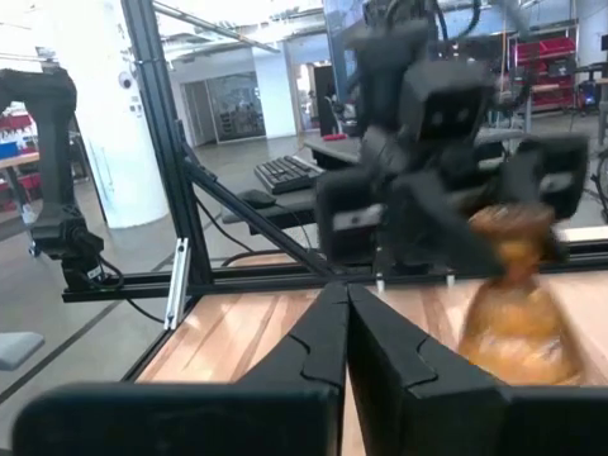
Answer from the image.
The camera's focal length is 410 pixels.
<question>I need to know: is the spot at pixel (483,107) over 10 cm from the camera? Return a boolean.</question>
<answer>True</answer>
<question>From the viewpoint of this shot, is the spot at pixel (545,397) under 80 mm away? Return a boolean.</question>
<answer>True</answer>
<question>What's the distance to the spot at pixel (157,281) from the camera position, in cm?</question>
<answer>75.5 cm.</answer>
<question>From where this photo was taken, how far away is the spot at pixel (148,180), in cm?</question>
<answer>385.1 cm.</answer>
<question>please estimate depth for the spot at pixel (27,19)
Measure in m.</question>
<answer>4.087 m.</answer>
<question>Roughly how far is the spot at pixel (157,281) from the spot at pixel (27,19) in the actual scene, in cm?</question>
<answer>469.0 cm.</answer>
